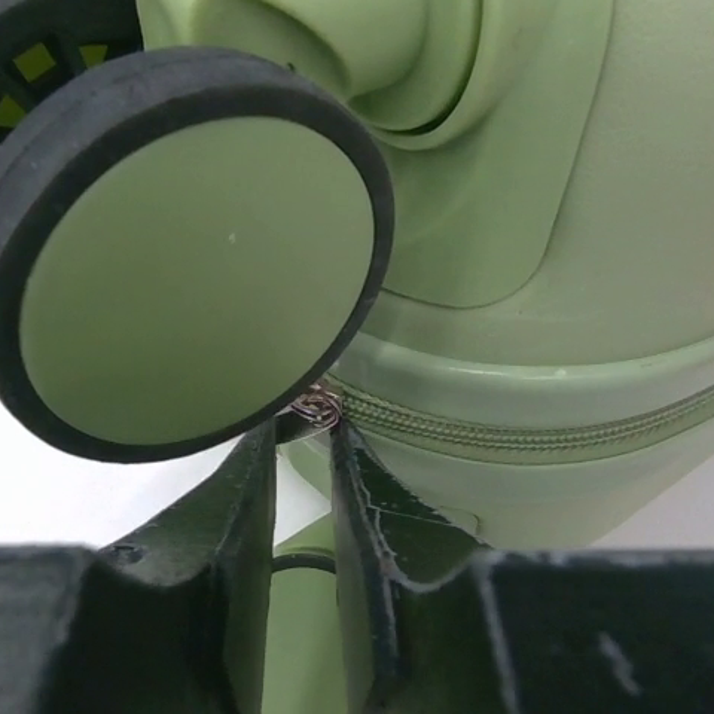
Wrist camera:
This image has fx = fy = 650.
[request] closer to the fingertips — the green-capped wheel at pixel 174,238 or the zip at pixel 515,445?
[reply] The zip
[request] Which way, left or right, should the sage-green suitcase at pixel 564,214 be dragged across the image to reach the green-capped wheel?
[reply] Left
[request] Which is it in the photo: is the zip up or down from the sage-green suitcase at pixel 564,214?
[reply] Down
